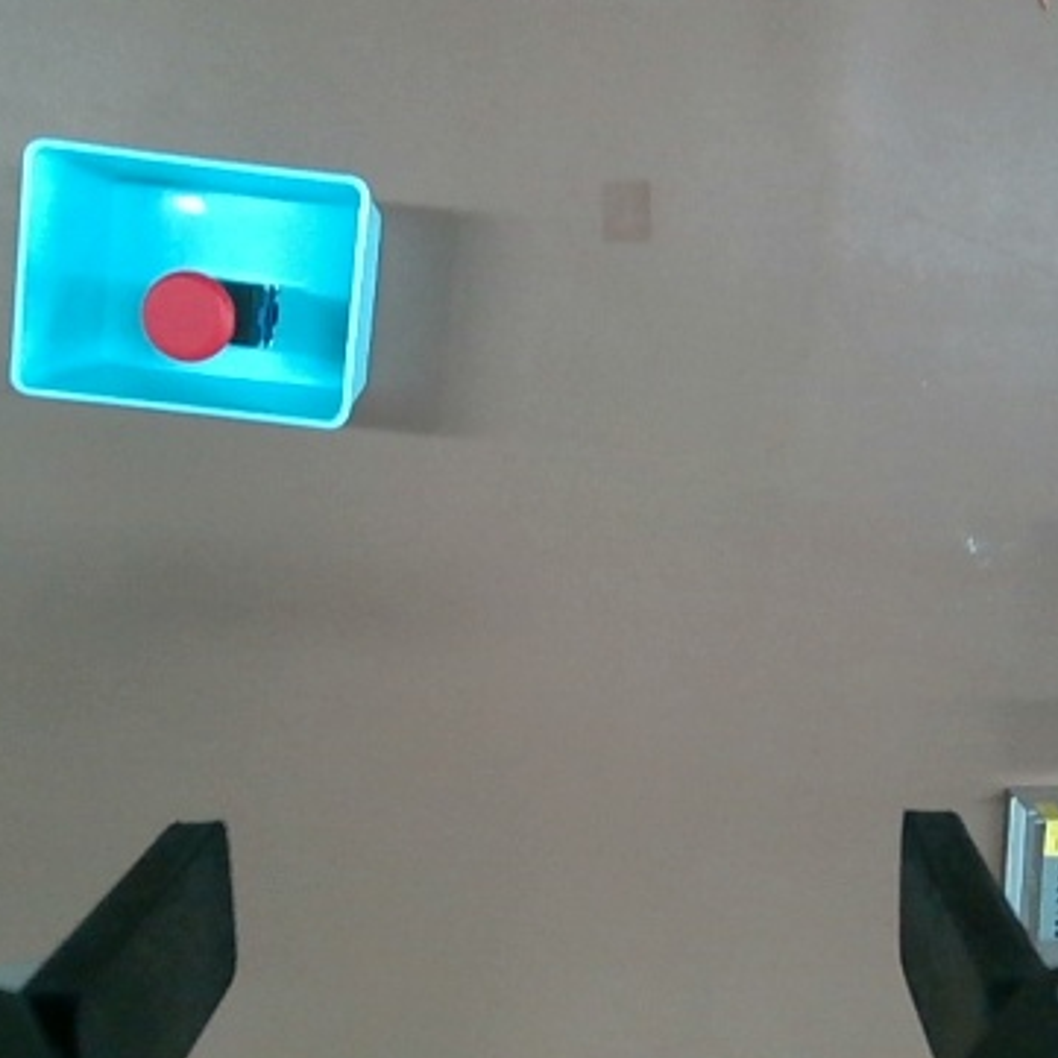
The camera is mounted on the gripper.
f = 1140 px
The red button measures 37 mm across.
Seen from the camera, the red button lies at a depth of 476 mm.
